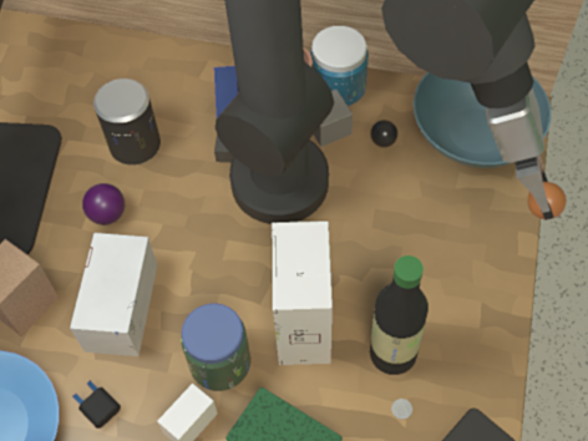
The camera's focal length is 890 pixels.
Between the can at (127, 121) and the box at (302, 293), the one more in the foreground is the box.
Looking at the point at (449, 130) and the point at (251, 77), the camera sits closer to the point at (251, 77).
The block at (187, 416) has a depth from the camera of 1032 mm.
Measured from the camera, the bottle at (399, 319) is 971 mm away.
